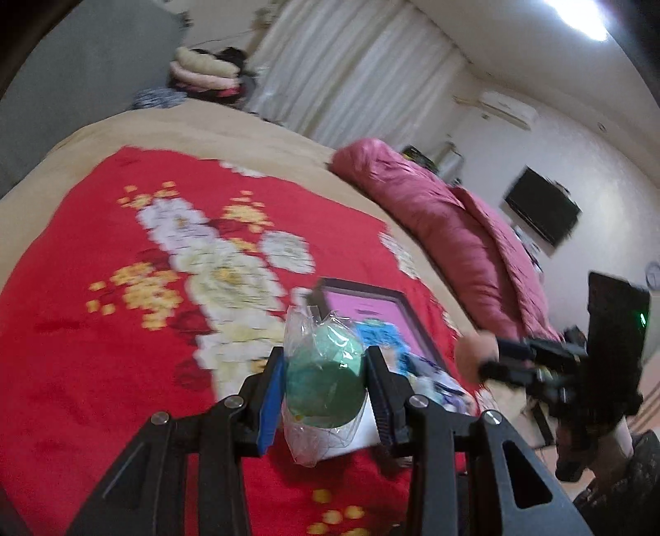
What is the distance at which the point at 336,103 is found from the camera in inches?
89.57

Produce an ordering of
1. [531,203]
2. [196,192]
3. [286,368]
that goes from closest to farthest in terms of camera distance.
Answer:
[286,368] → [196,192] → [531,203]

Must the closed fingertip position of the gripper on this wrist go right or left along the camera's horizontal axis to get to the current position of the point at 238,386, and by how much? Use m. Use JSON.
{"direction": "left", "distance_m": 0.094}

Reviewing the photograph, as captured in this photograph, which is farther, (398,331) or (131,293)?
(398,331)

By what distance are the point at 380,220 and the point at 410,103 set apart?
8.907 feet

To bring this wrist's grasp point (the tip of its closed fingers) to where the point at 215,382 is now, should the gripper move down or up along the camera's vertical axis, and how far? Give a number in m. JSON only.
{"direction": "down", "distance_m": 0.063}

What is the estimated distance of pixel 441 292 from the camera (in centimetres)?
77.9

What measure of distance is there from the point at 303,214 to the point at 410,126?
10.125 feet

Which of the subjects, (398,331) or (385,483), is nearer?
(385,483)

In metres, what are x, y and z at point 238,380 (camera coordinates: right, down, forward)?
(-0.095, 0.099, 0.247)

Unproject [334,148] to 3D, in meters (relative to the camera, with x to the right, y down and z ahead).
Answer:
(0.082, -1.692, 2.732)

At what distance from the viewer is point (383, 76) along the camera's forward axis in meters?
2.087

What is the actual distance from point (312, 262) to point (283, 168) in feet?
1.652

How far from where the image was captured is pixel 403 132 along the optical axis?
276.4 cm

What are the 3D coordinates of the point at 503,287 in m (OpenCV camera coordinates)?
(0.582, -0.002, 0.695)

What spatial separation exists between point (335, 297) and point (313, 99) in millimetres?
2700

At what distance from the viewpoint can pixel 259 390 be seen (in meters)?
0.085

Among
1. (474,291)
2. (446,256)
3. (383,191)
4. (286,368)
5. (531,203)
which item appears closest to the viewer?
(286,368)

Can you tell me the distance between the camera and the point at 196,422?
68 mm

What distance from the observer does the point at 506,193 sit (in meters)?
2.077

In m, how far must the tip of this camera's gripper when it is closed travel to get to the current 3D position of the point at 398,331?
0.367

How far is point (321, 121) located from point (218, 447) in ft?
9.972

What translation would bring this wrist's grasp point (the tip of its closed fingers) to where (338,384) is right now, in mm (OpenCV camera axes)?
(5, 5, -30)

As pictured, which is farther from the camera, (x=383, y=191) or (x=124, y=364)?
(x=383, y=191)

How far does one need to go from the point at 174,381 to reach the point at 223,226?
0.303 meters

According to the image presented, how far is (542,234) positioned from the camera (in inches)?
69.50

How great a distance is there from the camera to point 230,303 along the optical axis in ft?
1.048
